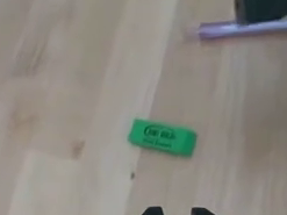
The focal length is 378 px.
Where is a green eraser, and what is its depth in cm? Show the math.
Location: (164, 137)
Edges: (130, 131), (194, 144)
Size in the image = √((194 − 130)² + (144 − 131)²) = 65 px
Real size ≈ 4.9 cm
Distance from the camera = focal length × real size / size in the image = 378 × 4.9 / 65 = 28.5 cm
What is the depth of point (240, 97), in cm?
28.6
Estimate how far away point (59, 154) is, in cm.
30.0
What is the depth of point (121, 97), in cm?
30.6
